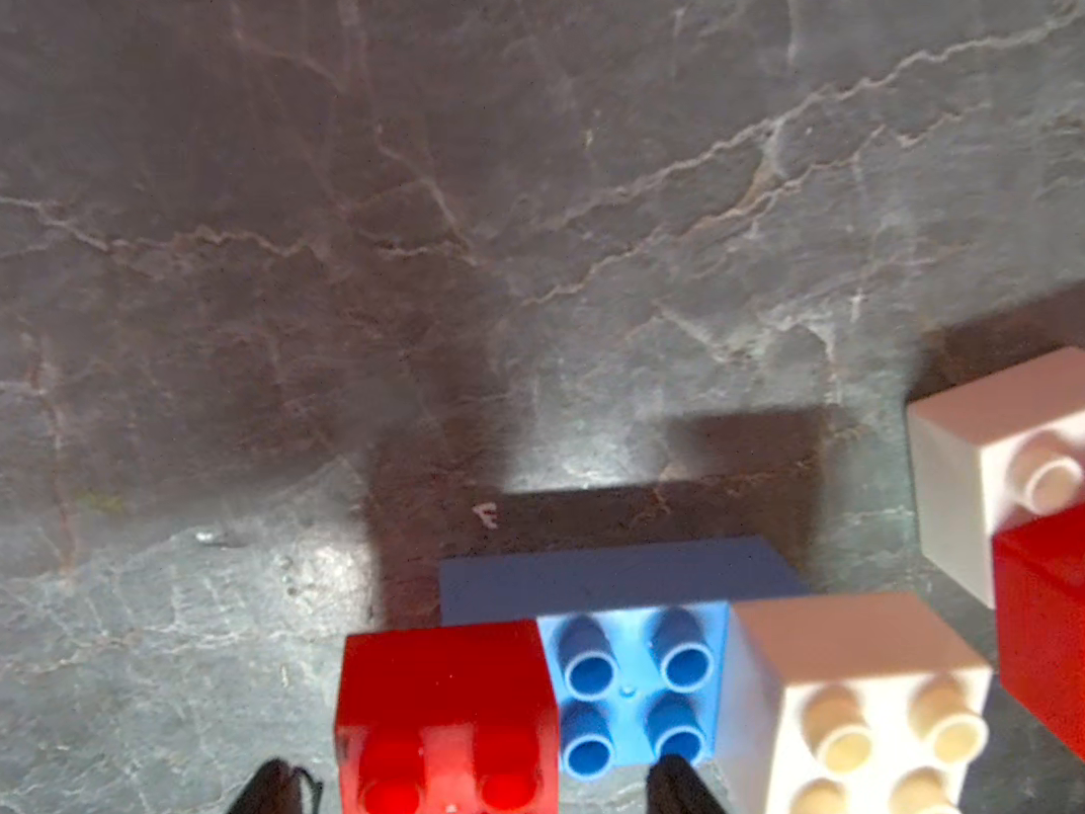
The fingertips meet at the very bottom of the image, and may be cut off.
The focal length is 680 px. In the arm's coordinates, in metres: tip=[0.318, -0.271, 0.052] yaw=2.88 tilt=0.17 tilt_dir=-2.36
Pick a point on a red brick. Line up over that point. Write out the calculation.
Red brick: at (448, 763)
Going straight down, the gripper lands at: (474, 795)
Offset right in the image ≈ -0.004 m
Offset up in the image ≈ 0.006 m
Image right, in the arm's axes = (cos(yaw), sin(yaw)) = (cos(2.88), sin(2.88)) = (-0.966, 0.259)
Image up, in the arm's axes = (-sin(yaw), cos(yaw)) = (-0.259, -0.966)
Move = offset right * image right + offset up * image up = -0.004 * (-0.966, 0.259) + 0.006 * (-0.259, -0.966) = (0.002, -0.007) m
Target = tip + move = (0.318, -0.271) + (0.002, -0.007) = (0.320, -0.278) m
Distance to move = sqrt(0.002^2 + (-0.007)^2) = 0.007 m
Lined up before the move (within 0.02 m)? 0.007 < 0.02, so yes
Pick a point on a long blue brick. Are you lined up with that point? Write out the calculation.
Long blue brick: at (622, 586)
Going straight down, the gripper lands at: (474, 795)
Offset right in the image ≈ 0.028 m
Offset up in the image ≈ 0.013 m
Image right, in the arm's axes = (cos(yaw), sin(yaw)) = (cos(2.88), sin(2.88)) = (-0.966, 0.259)
Image up, in the arm's axes = (-sin(yaw), cos(yaw)) = (-0.259, -0.966)
Move = offset right * image right + offset up * image up = 0.028 * (-0.966, 0.259) + 0.013 * (-0.259, -0.966) = (-0.030, -0.005) m
Target = tip + move = (0.318, -0.271) + (-0.030, -0.005) = (0.288, -0.276) m
Distance to move = sqrt((-0.030)^2 + (-0.005)^2) = 0.030 m
Lined up (within 0.02 m)? 0.030 >= 0.02, so no
